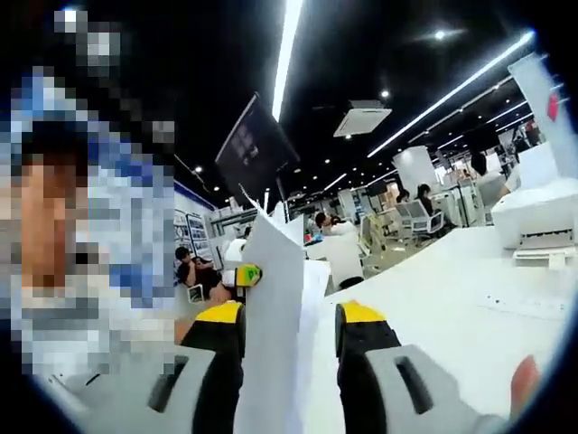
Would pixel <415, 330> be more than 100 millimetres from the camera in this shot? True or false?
True.
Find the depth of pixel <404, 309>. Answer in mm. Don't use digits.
Three hundred twenty-seven millimetres.
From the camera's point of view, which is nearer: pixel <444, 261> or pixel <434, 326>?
Pixel <434, 326>.
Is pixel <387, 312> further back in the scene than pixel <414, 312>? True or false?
True.
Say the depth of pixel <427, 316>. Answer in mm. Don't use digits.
Two hundred sixty-four millimetres.
